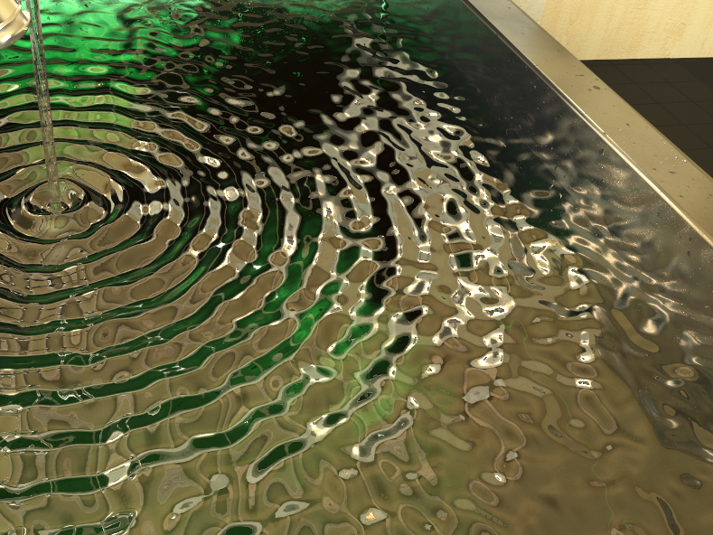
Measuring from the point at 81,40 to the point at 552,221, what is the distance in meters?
0.84

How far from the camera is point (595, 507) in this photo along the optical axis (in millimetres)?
755

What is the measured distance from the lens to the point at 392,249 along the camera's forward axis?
1.01 meters

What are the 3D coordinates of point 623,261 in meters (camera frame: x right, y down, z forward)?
(0.35, -0.01, 1.06)

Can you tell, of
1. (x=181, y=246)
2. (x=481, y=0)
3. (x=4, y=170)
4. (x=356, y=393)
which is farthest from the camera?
(x=481, y=0)

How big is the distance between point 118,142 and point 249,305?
1.24ft

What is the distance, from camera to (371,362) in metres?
0.86

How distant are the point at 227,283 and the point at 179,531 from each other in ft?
1.04

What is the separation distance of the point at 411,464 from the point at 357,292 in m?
0.25

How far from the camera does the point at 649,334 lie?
3.12ft

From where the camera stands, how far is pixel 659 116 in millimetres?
2841

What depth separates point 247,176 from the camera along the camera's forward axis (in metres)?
1.09

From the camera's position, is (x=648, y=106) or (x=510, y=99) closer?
(x=510, y=99)

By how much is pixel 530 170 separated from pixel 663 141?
198mm

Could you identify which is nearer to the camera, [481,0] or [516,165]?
[516,165]

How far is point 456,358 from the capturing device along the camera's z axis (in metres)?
0.88

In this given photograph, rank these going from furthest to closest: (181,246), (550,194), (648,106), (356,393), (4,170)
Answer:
(648,106) > (550,194) > (4,170) > (181,246) > (356,393)

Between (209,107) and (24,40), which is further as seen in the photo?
(24,40)

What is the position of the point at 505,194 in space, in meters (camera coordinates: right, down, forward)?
(0.21, -0.10, 1.14)

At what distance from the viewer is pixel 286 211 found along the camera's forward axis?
104 centimetres

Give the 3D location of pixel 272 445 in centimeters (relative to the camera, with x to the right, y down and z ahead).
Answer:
(-8, 17, 76)

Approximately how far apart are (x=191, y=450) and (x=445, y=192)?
55 centimetres

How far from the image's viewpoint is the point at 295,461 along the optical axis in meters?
0.74
